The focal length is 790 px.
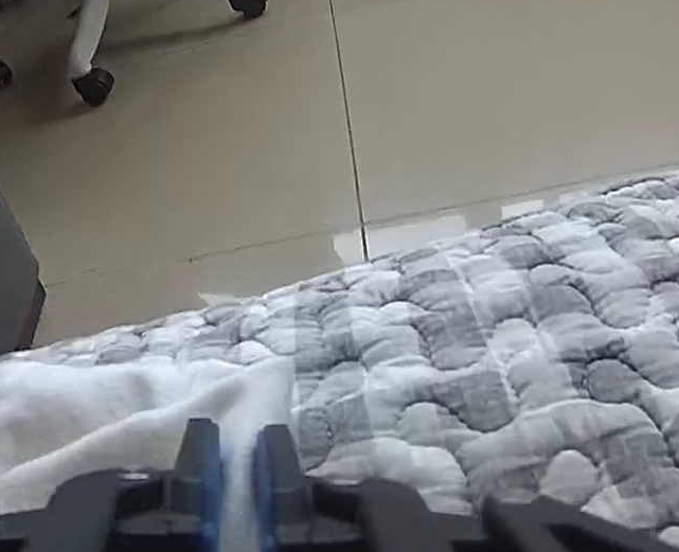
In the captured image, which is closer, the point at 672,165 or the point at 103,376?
the point at 103,376

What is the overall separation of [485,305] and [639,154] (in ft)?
2.515

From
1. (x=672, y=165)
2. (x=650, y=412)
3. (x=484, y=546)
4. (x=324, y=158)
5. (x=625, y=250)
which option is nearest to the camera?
(x=484, y=546)

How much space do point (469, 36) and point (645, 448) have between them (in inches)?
43.41

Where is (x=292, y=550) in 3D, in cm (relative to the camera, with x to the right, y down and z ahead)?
(-0.5, 3.4, 9.4)

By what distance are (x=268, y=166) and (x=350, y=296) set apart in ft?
2.632

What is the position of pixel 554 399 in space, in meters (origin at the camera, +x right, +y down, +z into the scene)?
(0.052, 0.030, 0.185)

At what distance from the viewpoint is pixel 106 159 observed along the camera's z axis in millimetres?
1131

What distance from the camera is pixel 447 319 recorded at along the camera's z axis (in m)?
0.218

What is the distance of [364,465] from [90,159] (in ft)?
3.468

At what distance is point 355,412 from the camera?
194 mm

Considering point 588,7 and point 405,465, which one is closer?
point 405,465

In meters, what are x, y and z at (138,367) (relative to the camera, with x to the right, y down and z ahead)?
(-0.053, 0.024, 0.202)

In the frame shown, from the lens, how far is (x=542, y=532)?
8.6 cm

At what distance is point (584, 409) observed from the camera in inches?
7.10

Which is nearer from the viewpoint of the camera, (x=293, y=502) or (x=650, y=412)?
(x=293, y=502)

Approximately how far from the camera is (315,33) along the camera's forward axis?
1291 millimetres

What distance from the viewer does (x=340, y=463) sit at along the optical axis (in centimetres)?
18.2

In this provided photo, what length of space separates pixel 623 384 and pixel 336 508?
4.27 inches

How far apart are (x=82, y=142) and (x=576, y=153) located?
0.744 meters

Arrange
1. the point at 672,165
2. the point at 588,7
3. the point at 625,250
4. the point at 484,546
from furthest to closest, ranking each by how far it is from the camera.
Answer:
the point at 588,7 > the point at 672,165 > the point at 625,250 > the point at 484,546

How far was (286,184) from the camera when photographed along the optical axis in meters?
0.991

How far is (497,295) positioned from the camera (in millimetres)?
221
